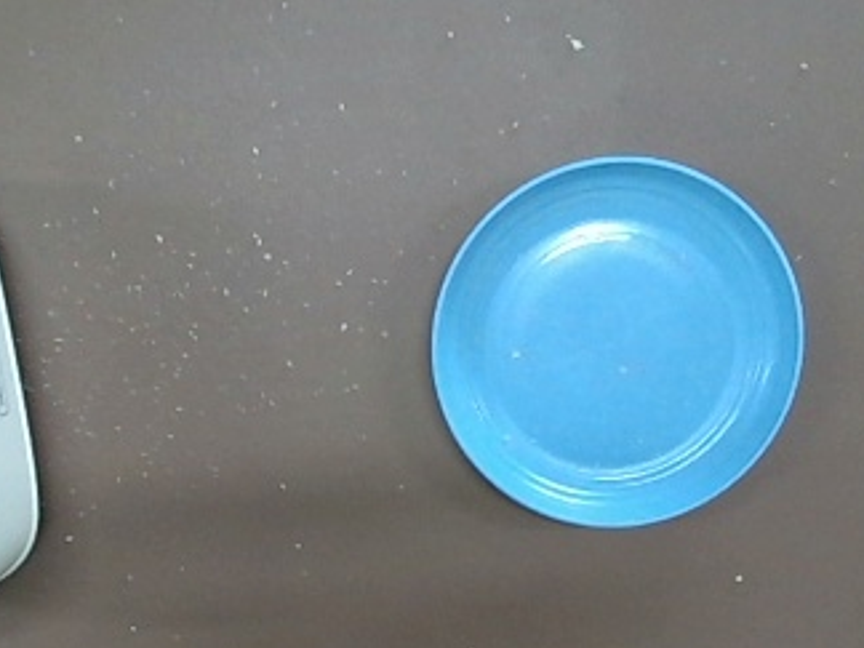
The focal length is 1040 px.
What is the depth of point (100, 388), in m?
0.58
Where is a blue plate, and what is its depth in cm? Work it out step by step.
Location: (617, 337)
Edge pixels: (433, 342), (801, 342)
Size in pixels = 801 - 433 = 368 px
Actual size ≈ 19.7 cm
Distance = focal length × actual size / size in pixels = 1040 × 19.7 / 368 = 55.7 cm
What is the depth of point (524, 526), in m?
0.59
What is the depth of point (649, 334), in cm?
56.5
